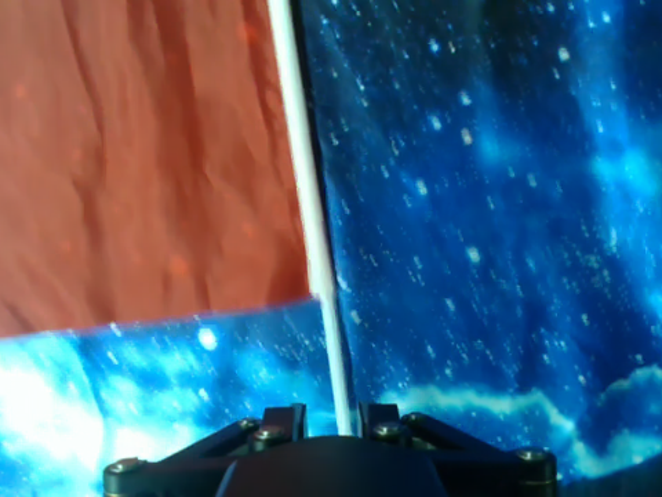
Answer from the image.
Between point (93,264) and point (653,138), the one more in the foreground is point (653,138).
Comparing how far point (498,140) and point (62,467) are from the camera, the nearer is point (498,140).
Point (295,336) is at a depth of 29 centimetres.
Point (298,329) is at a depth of 29 centimetres.
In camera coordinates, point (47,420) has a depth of 31 centimetres.
